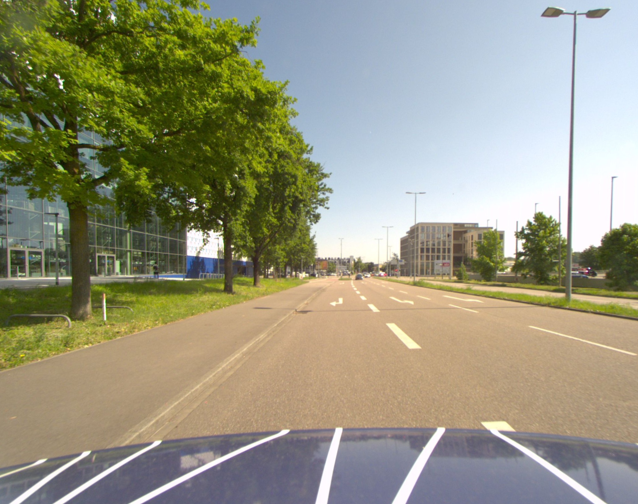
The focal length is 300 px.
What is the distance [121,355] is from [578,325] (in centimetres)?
1170

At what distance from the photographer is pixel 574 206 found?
12030 mm

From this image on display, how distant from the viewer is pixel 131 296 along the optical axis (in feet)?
50.1

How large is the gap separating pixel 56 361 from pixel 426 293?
21.2 meters

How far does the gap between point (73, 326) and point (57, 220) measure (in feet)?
43.9

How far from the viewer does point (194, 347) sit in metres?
6.70

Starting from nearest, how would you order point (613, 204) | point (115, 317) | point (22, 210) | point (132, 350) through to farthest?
1. point (132, 350)
2. point (115, 317)
3. point (22, 210)
4. point (613, 204)

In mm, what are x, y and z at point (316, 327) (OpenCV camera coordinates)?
(-34, 2436, 9571)

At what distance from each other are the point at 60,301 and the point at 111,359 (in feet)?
28.4

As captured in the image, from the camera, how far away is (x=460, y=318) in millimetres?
10201

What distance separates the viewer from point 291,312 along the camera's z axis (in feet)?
42.0

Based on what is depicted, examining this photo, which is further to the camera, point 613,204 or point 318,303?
point 613,204

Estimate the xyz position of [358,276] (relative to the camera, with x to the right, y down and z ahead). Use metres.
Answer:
(10.57, 6.57, 77.40)

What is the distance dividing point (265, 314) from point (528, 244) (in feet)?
139

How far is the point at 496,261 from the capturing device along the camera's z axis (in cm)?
5558

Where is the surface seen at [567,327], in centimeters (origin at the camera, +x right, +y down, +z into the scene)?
(726, 220, 814)

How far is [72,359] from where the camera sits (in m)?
5.74

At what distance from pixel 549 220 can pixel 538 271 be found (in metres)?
7.80

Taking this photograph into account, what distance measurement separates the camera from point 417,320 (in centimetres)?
1012

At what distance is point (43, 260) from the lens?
25851mm

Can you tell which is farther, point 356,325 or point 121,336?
point 356,325

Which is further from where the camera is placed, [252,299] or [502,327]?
[252,299]

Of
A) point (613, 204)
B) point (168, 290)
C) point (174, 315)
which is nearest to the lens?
point (174, 315)
